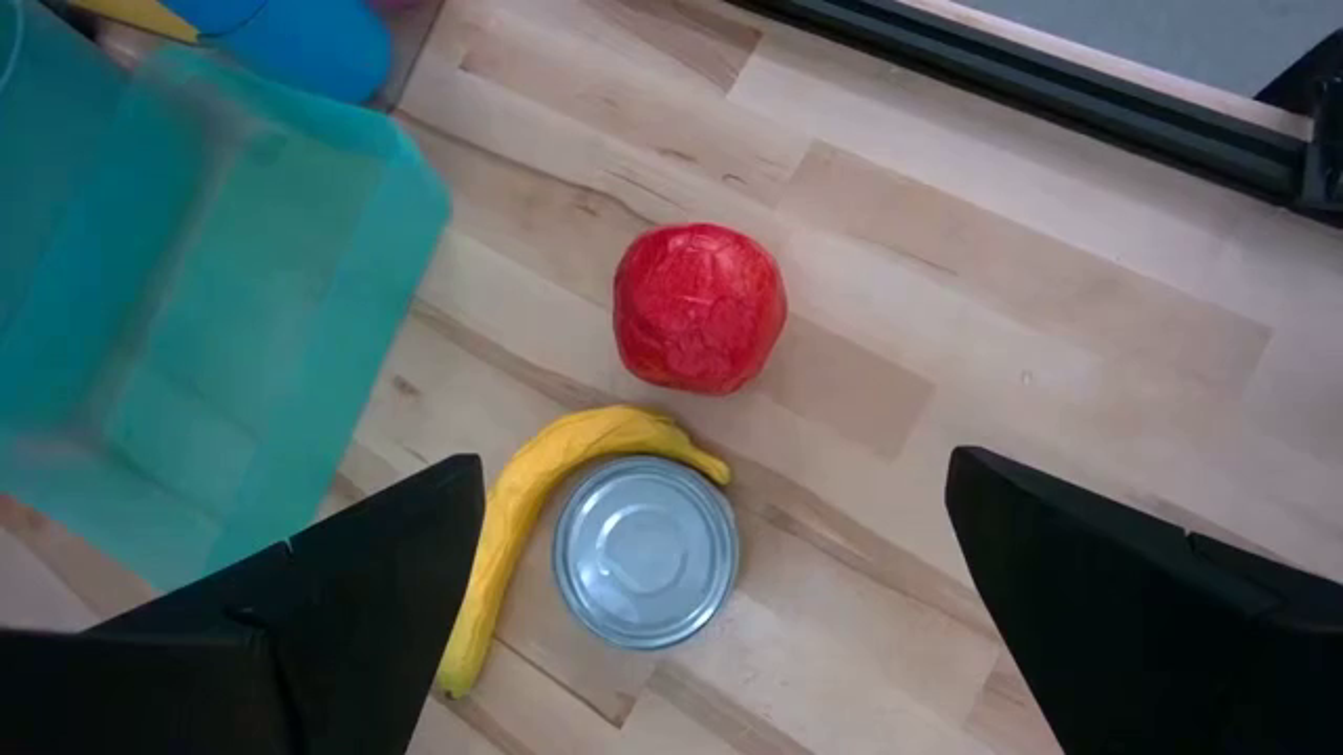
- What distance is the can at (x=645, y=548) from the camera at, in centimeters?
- Its depth is about 31.1cm.
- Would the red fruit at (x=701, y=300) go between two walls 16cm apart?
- Yes
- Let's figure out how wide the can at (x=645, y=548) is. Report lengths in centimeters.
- Something like 8.5cm.
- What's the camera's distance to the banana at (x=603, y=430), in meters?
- Roughly 0.323m from the viewpoint.
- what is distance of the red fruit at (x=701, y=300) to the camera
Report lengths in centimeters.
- It's about 27.6cm away.
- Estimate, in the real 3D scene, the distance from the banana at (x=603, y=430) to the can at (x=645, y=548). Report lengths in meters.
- approx 0.057m
